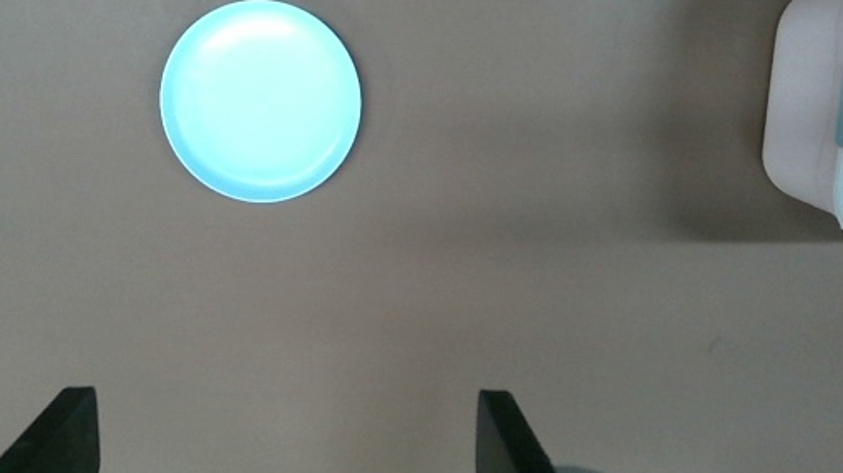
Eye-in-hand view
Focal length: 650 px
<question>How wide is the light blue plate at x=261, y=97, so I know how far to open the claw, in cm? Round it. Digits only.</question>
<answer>18</answer>
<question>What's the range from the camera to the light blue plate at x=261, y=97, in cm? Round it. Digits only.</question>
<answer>60</answer>
